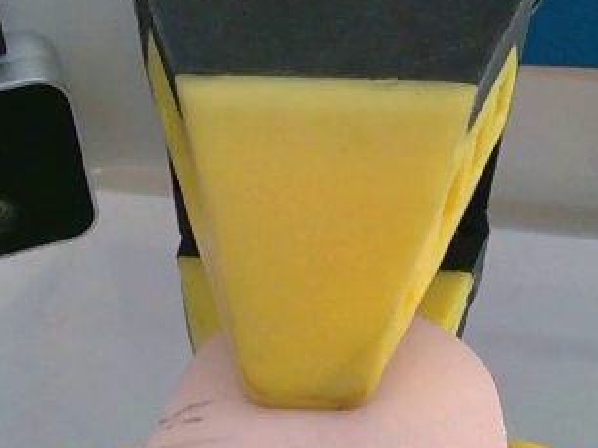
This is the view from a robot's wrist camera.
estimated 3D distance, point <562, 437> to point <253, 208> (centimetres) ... 45.4
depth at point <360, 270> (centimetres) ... 8.4
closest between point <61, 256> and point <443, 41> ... point <443, 41>
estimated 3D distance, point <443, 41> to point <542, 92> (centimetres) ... 62.8
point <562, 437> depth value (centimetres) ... 48.2
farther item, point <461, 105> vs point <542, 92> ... point <542, 92>
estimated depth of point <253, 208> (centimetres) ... 8.5
